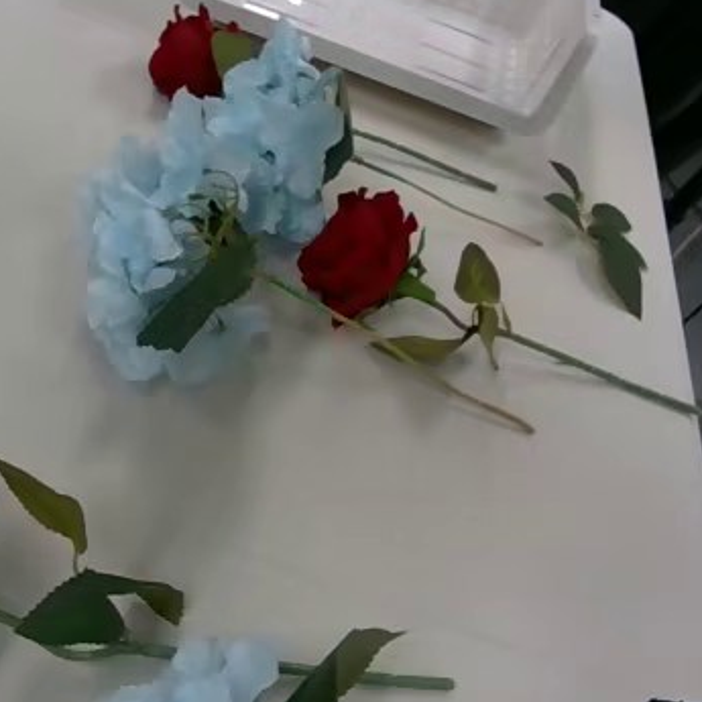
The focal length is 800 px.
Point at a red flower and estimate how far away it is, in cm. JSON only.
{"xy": [359, 257], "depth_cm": 50.4}
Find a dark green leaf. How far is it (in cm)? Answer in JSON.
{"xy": [230, 271], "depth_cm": 44.2}
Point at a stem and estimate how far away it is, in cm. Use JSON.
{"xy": [517, 235], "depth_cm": 65.6}
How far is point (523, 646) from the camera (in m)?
0.42
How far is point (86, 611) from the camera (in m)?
0.32
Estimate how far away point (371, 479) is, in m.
0.47
